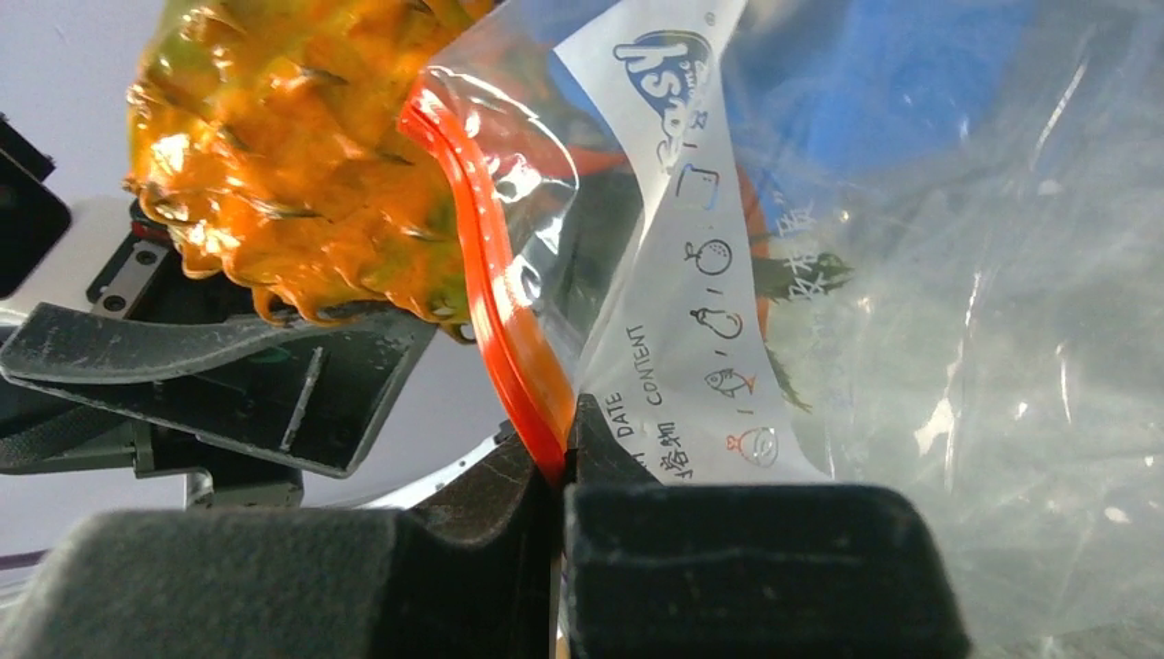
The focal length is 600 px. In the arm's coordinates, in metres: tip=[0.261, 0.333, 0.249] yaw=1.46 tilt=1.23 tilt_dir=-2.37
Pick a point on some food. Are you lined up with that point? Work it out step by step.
Food: at (297, 195)
Spot straight below the gripper: (1098, 316)
Error right in the picture ≈ -0.014 m
Error up in the picture ≈ 0.051 m
Picture right, in the arm's axes = (cos(yaw), sin(yaw)) = (cos(1.46), sin(1.46)) = (0.111, 0.994)
Picture up, in the arm's axes = (-sin(yaw), cos(yaw)) = (-0.994, 0.111)
Move = error right * picture right + error up * picture up = -0.014 * (0.111, 0.994) + 0.051 * (-0.994, 0.111) = (-0.052, -0.008) m
Target = tip + move = (0.261, 0.333) + (-0.052, -0.008) = (0.209, 0.325) m
Length of the move = sqrt((-0.052)^2 + (-0.008)^2) = 0.053 m
Lined up (within 0.02 m)? 0.053 >= 0.02, so no
